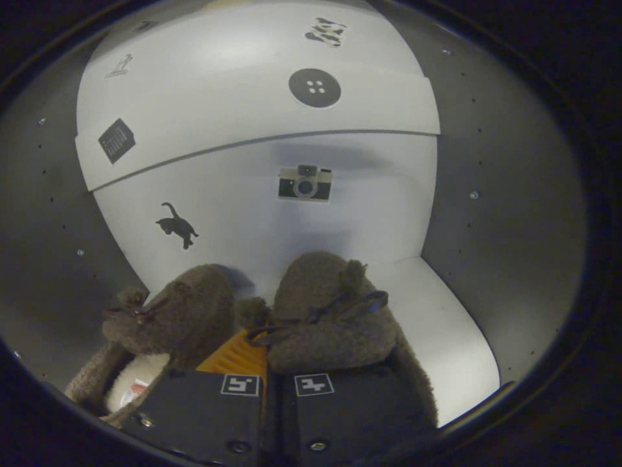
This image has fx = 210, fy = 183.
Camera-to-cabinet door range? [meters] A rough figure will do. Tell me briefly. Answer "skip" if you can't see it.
skip
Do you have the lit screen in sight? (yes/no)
No.
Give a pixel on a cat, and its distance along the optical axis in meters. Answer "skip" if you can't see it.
(177, 227), 0.16 m
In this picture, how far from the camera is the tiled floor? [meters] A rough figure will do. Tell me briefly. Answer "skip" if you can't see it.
skip
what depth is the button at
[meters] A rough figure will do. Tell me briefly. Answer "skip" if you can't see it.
The button lies at roughly 0.12 m from the camera.
